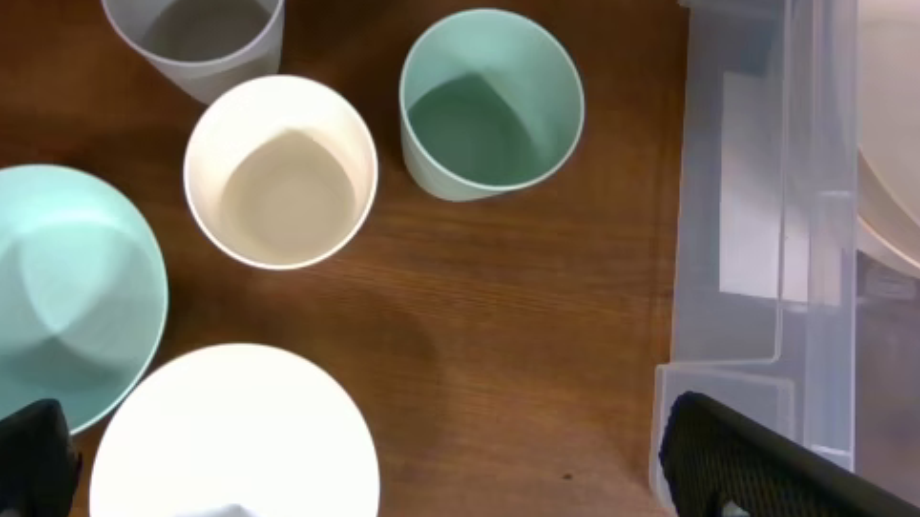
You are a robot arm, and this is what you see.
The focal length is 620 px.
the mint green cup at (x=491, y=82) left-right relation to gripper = right
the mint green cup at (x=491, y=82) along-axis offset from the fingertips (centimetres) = 23.8
